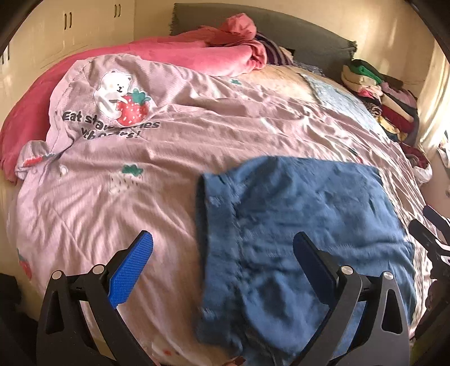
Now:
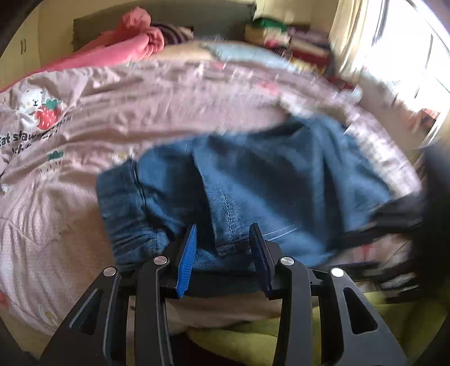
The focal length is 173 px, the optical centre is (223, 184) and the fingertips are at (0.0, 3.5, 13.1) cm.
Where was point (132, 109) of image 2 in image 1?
[233, 155]
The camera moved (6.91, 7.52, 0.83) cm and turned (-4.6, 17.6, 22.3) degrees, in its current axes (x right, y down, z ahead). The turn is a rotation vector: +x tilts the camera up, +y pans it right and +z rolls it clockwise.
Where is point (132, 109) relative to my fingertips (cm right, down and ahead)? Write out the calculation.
In image 1: (233, 155)
Lens distortion: too large to triangulate
Depth by eye ~ 25.4 cm
Right of the camera ~ -15.9 cm
Down from the camera ~ -13.3 cm
From the fingertips = (right, down, depth) - fingertips = (-15.9, -13.3, 25.4) - (0.0, 3.5, 13.1) = (-15.9, -16.8, 12.3) cm
Is that point where the fingertips would close? no
